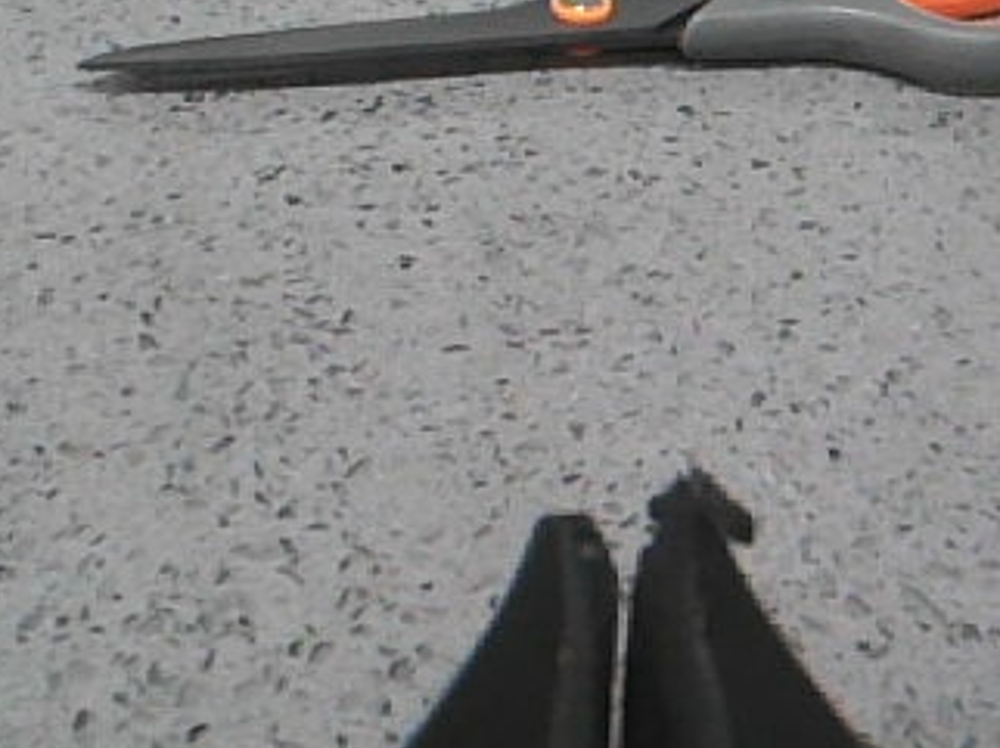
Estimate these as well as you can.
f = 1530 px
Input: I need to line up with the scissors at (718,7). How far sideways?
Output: Right: 1.8 centimetres
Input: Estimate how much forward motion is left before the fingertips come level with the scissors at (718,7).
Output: ~15.6 centimetres
